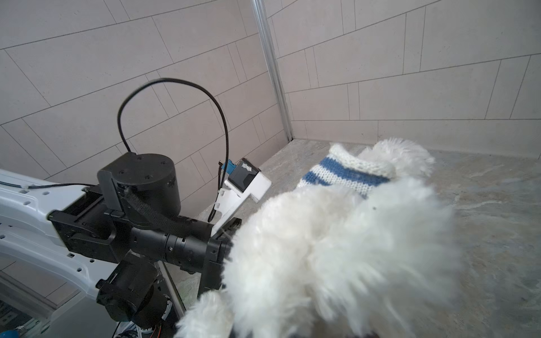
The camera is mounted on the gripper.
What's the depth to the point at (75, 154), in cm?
Depth: 51.1 cm.

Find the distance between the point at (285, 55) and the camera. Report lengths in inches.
About 29.9 in.

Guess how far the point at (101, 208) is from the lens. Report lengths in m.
I'd estimate 0.225 m.

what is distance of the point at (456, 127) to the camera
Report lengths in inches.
Roughly 19.6 in from the viewpoint.

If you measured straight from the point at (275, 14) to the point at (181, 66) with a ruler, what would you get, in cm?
Close to 39.3 cm.

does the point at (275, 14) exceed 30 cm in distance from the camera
yes

